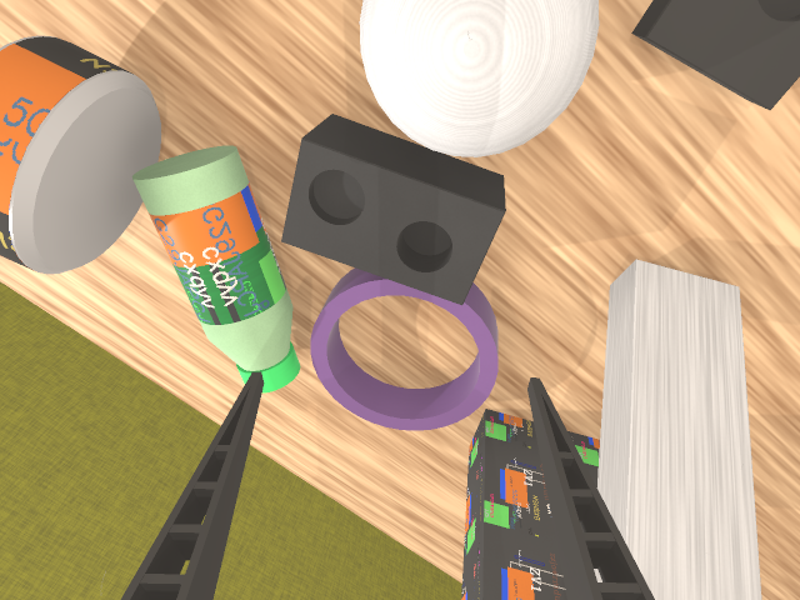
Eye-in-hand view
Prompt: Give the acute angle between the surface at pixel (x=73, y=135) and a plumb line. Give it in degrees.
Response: 0

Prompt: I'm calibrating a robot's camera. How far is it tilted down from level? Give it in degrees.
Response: 57

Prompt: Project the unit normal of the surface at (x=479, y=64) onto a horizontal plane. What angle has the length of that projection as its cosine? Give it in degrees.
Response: 81

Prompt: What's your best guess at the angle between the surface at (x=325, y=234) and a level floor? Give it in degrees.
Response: 0

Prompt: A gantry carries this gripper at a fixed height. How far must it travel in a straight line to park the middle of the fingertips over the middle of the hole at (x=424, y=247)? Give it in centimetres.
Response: 0.8

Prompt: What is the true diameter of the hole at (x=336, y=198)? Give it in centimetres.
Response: 2.2

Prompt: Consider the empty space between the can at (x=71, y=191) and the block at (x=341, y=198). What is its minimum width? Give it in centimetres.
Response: 6.7

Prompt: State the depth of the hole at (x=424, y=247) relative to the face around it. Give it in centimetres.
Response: 1.5

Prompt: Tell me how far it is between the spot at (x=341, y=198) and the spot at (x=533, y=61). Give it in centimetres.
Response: 9.0

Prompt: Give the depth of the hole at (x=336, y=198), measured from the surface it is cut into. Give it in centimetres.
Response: 0.7

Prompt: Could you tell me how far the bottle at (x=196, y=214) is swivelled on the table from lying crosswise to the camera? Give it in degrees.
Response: 78

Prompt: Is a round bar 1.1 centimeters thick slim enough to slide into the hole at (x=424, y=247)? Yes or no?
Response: yes

